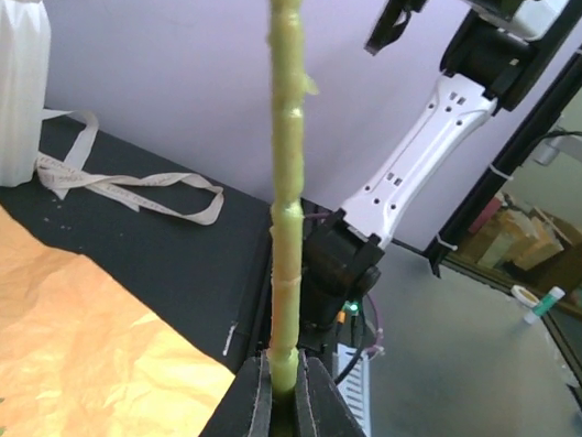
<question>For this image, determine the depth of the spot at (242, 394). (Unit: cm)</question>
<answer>about 7.1 cm</answer>
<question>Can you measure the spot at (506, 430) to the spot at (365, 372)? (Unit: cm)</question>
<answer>about 20.7 cm</answer>
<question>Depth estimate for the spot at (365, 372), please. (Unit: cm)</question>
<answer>about 52.4 cm</answer>
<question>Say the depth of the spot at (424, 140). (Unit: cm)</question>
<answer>about 46.1 cm</answer>
